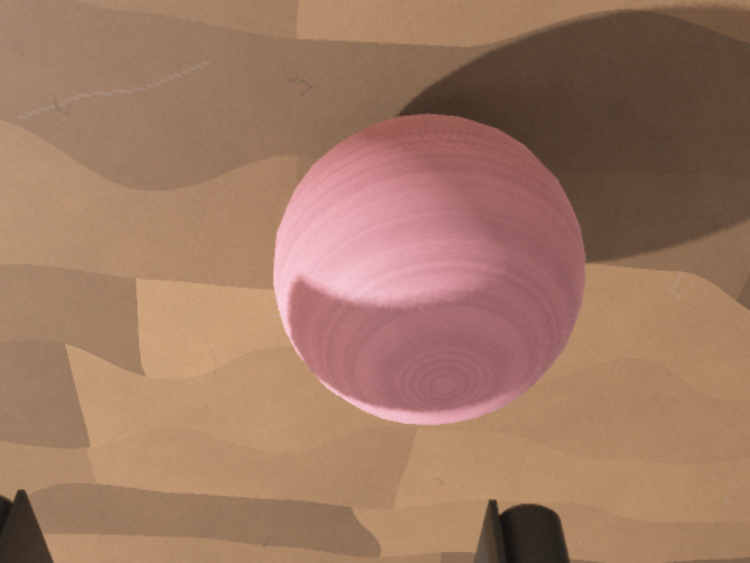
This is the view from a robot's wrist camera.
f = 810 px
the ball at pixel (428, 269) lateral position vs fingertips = right by 2.5 centimetres
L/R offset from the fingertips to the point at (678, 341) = right by 9.8 centimetres
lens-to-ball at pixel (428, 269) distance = 12.3 centimetres
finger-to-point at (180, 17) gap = 9.1 centimetres
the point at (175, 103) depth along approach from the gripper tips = 7.6 centimetres
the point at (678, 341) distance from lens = 20.6 centimetres
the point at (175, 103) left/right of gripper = left
